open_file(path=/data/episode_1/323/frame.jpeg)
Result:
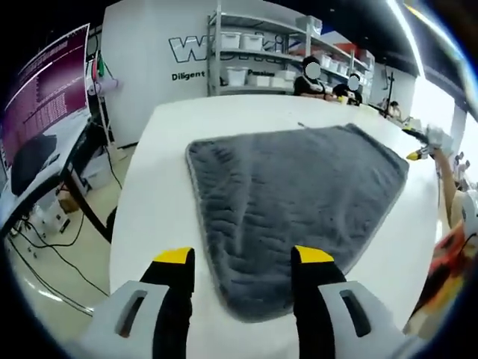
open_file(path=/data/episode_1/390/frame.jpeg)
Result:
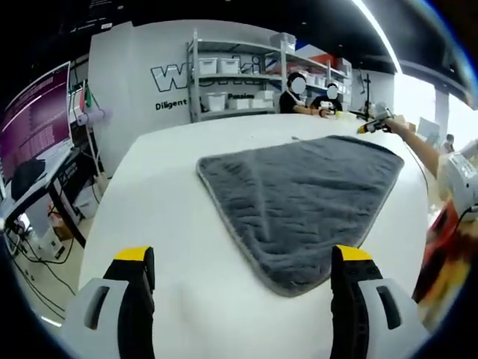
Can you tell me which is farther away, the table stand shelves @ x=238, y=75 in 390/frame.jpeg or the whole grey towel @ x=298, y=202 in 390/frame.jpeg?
table stand shelves
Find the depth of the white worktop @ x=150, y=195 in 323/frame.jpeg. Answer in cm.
21.9
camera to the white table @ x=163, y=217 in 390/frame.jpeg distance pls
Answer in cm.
21.2
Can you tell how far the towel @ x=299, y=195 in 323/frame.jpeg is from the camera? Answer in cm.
21.6
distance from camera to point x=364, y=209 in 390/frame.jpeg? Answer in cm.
19.1
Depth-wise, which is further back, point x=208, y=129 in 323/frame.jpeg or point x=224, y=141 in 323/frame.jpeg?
point x=208, y=129 in 323/frame.jpeg
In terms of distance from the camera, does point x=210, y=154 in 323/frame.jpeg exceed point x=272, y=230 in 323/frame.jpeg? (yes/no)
Yes.
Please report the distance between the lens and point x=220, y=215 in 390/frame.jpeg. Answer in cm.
21.6
